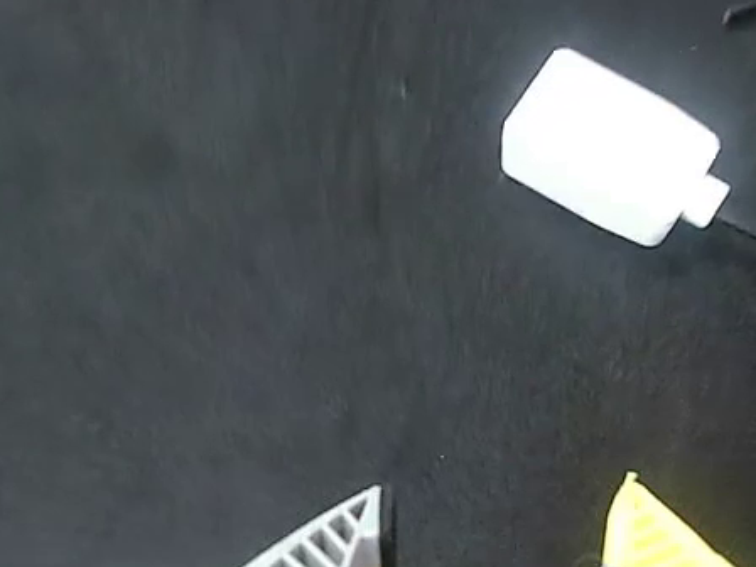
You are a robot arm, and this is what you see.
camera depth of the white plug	7.4 inches
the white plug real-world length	2.2 inches
